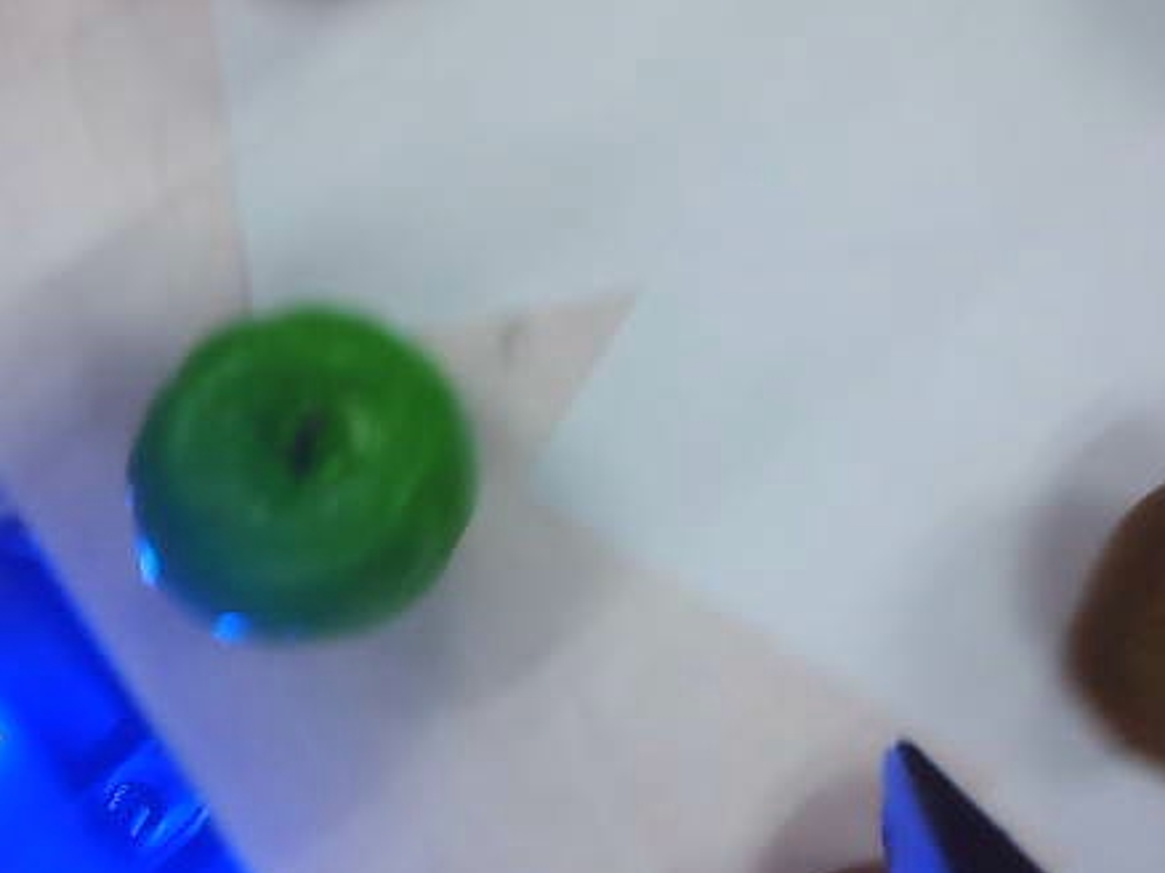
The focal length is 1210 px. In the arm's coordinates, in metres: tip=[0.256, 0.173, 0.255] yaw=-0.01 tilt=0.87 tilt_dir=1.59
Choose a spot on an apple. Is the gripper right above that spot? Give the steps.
Apple: at (304, 477)
Where the gripper would land: (520, 714)
Gap right in the image: about -0.045 m
Gap up in the image: about 0.049 m
Image right, in the arm's axes = (cos(yaw), sin(yaw)) = (cos(-0.01), sin(-0.01)) = (1.000, -0.010)
Image up, in the arm's axes = (-sin(yaw), cos(yaw)) = (0.010, 1.000)
Move = gap right * image right + gap up * image up = -0.045 * (1.000, -0.010) + 0.049 * (0.010, 1.000) = (-0.045, 0.049) m
Target = tip + move = (0.256, 0.173) + (-0.045, 0.049) = (0.211, 0.222) m
Distance to move = sqrt((-0.045)^2 + 0.049^2) = 0.067 m
Lined up (within 0.02 m)? 0.067 >= 0.02, so no
